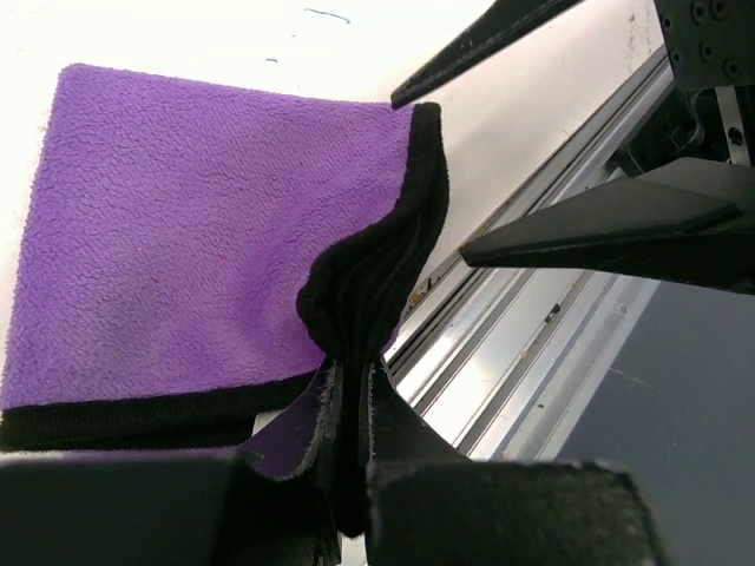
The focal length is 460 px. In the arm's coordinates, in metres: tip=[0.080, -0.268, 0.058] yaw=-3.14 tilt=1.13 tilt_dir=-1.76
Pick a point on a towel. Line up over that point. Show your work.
Towel: at (197, 209)
Where the gripper would land: (317, 372)
Offset right in the image: about -0.054 m
Offset up in the image: about 0.057 m
Image right, in the arm's axes = (cos(yaw), sin(yaw)) = (cos(-3.14), sin(-3.14)) = (-1.000, -0.002)
Image up, in the arm's axes = (-sin(yaw), cos(yaw)) = (0.002, -1.000)
Move = offset right * image right + offset up * image up = -0.054 * (-1.000, -0.002) + 0.057 * (0.002, -1.000) = (0.054, -0.057) m
New position = tip + move = (0.080, -0.268) + (0.054, -0.057) = (0.134, -0.325) m
Distance to move = sqrt(0.054^2 + (-0.057)^2) = 0.079 m
Lined up before the move (within 0.02 m)? 0.079 >= 0.02, so no
